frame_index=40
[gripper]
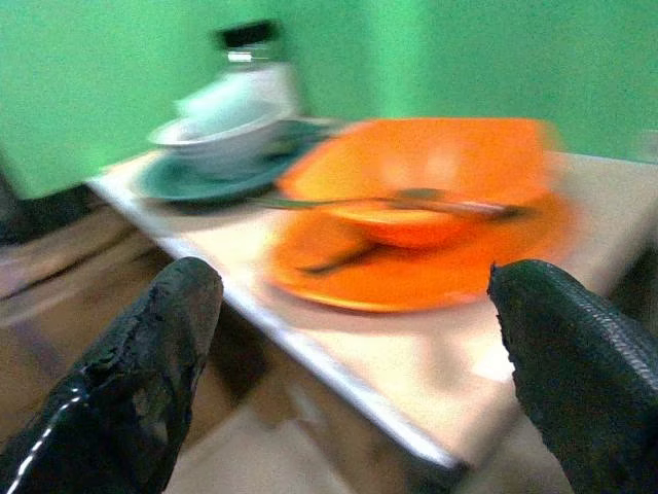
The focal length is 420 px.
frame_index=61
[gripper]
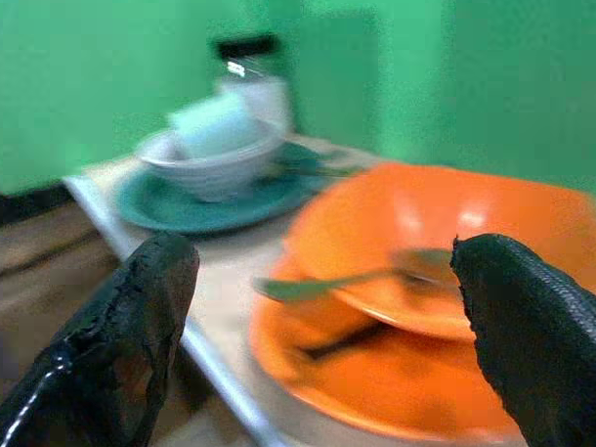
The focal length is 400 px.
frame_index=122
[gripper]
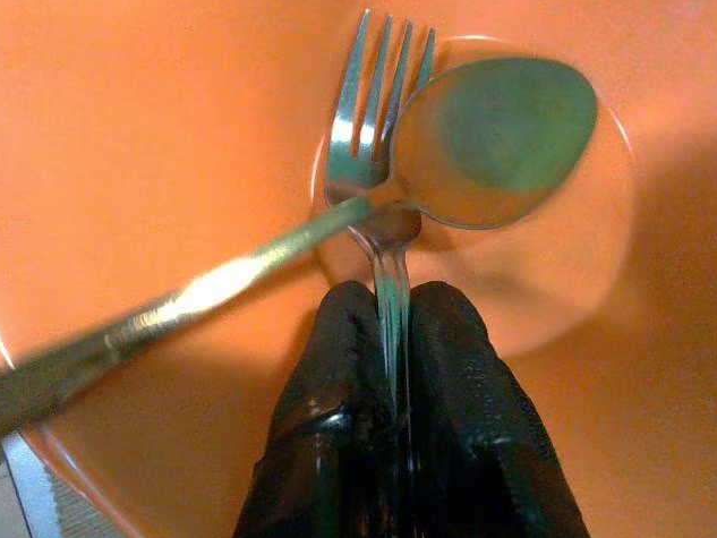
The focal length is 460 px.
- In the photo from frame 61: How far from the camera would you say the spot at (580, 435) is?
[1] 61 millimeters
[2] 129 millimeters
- [1] 61 millimeters
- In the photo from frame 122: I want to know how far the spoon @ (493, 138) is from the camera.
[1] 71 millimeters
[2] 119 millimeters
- [2] 119 millimeters
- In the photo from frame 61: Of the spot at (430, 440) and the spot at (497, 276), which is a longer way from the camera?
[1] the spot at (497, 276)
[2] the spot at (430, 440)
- [2] the spot at (430, 440)
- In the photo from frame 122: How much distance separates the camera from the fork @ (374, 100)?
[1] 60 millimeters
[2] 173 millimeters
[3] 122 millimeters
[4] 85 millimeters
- [3] 122 millimeters
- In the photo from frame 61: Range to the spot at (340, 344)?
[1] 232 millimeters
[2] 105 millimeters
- [1] 232 millimeters
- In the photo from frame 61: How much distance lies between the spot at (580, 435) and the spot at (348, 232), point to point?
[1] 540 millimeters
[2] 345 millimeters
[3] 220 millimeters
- [3] 220 millimeters
